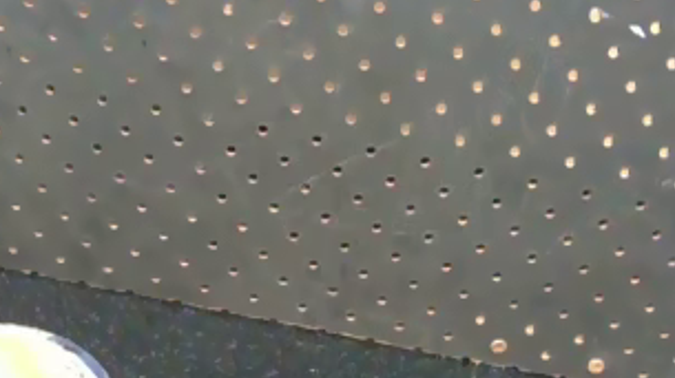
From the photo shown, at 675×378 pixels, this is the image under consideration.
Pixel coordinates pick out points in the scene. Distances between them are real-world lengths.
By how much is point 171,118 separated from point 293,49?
65mm

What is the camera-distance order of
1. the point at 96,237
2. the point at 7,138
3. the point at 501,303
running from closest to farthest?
the point at 7,138 < the point at 96,237 < the point at 501,303

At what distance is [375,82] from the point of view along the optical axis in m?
0.336

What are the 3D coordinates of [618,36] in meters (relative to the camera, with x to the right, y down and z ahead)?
(0.116, -0.064, 0.335)

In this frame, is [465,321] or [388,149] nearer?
[388,149]

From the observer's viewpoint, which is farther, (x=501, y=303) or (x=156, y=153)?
(x=501, y=303)

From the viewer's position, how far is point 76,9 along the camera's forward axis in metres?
0.316

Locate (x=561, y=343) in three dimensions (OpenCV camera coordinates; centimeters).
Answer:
(11.2, 8.0, 39.3)

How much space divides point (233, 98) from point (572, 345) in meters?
0.215

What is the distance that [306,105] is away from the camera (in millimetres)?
338

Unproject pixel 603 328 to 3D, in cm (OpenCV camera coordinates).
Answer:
(13.1, 7.1, 39.0)

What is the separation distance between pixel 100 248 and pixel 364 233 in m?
0.134

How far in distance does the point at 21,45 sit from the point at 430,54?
186 millimetres

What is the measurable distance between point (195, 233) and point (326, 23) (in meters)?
0.120

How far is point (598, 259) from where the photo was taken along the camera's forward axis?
37.5 cm

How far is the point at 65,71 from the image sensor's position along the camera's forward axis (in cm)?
32.5

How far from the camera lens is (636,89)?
0.345 metres

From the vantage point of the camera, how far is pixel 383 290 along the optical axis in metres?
0.376

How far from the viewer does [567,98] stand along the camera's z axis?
34.4 centimetres

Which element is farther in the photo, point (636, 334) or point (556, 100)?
point (636, 334)

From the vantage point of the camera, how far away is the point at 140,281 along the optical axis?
368 mm

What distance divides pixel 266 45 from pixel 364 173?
7.6cm

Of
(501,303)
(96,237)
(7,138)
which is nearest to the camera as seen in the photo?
(7,138)
